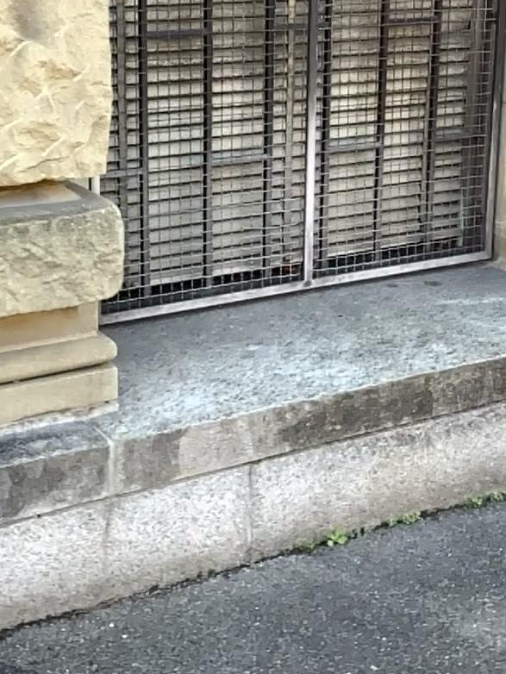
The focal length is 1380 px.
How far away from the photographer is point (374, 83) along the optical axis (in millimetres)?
4043

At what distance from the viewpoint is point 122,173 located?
12.1 feet

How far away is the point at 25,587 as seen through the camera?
3.06 meters

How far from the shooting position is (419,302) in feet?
13.1

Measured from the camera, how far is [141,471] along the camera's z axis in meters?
3.13

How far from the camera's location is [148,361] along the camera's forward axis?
3545mm

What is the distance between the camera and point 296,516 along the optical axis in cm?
338

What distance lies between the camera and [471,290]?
4.10 meters
